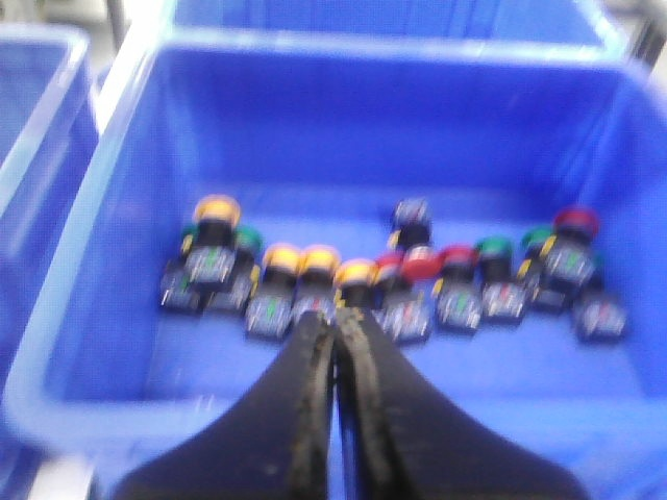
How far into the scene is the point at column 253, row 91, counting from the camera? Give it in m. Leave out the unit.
0.454
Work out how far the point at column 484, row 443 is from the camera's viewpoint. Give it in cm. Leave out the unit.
6.2
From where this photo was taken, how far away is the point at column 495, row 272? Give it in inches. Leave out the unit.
18.1
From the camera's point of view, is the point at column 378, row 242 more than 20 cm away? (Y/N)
Y.
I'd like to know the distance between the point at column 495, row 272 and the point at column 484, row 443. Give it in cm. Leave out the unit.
41.8
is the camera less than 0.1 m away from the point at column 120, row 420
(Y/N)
N.
